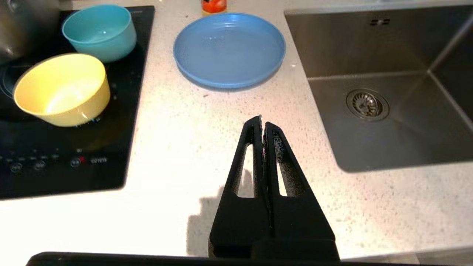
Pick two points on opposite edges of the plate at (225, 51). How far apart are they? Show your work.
Real size ~ 20.5 cm
Edges: (173, 51), (285, 51)
Apparent size = 285 - 173 = 112 px
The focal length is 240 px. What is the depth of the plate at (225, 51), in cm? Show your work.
Depth = focal length * real size / apparent size = 240 * 20.5 / 112 = 43.9 cm
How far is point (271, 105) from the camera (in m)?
0.394
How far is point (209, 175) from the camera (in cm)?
32.6
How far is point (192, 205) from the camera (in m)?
0.304
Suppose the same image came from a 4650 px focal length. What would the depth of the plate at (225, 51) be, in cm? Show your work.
Depth = focal length * real size / apparent size = 4650 * 20.5 / 112 = 851.1 cm
